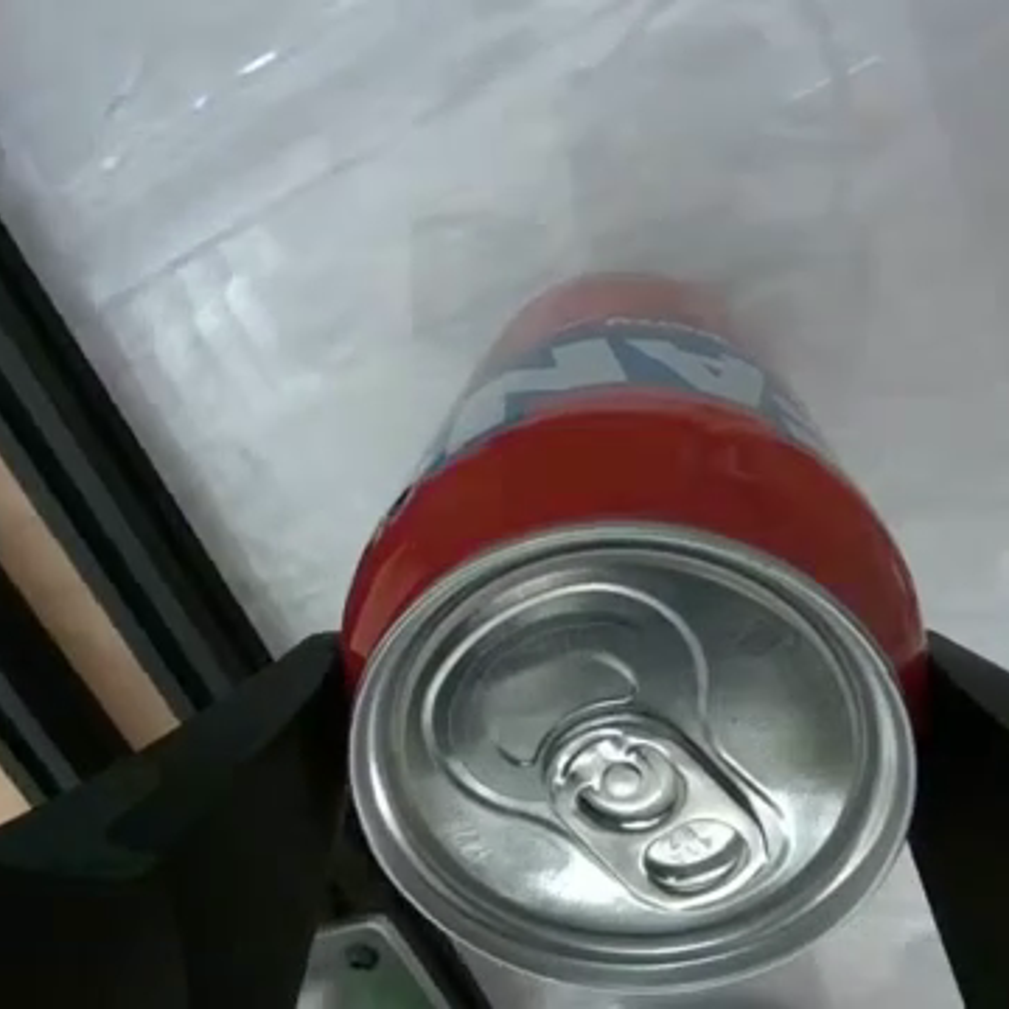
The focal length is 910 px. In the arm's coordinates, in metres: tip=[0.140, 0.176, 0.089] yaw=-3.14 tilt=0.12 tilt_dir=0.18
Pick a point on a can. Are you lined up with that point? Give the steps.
Can: pixel (634, 634)
Spot straight below the gripper: (593, 671)
Gap right in the picture ≈ 0.004 m
Gap up in the picture ≈ 0.018 m
Picture right, in the arm's axes = (cos(yaw), sin(yaw)) = (cos(-3.14), sin(-3.14)) = (-1.000, -0.002)
Picture up, in the arm's axes = (-sin(yaw), cos(yaw)) = (0.002, -1.000)
Move = gap right × picture right + gap up × picture up = 0.004 × (-1.000, -0.002) + 0.018 × (0.002, -1.000) = (-0.004, -0.018) m
New position = tip + move = (0.140, 0.176) + (-0.004, -0.018) = (0.136, 0.158) m
Distance to move = √((-0.004)² + (-0.018)²) = 0.018 m
Lined up (within 0.02 m)? 0.018 < 0.02, so yes
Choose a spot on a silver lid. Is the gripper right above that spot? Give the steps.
Silver lid: pixel (634, 741)
Spot straight below the gripper: (593, 671)
Gap right in the picture ≈ 0.004 m
Gap up in the picture ≈ 0.008 m, after correcting for the viewing angle (in raw pixels, the point is below the landing spot)
Picture right, in the arm's axes = (cos(yaw), sin(yaw)) = (cos(-3.14), sin(-3.14)) = (-1.000, -0.002)
Picture up, in the arm's axes = (-sin(yaw), cos(yaw)) = (0.002, -1.000)
Move = gap right × picture right + gap up × picture up = 0.004 × (-1.000, -0.002) + 0.008 × (0.002, -1.000) = (-0.004, -0.008) m
New position = tip + move = (0.140, 0.176) + (-0.004, -0.008) = (0.136, 0.168) m
Distance to move = √((-0.004)² + (-0.008)²) = 0.009 m
Lined up (within 0.02 m)? 0.009 < 0.02, so yes
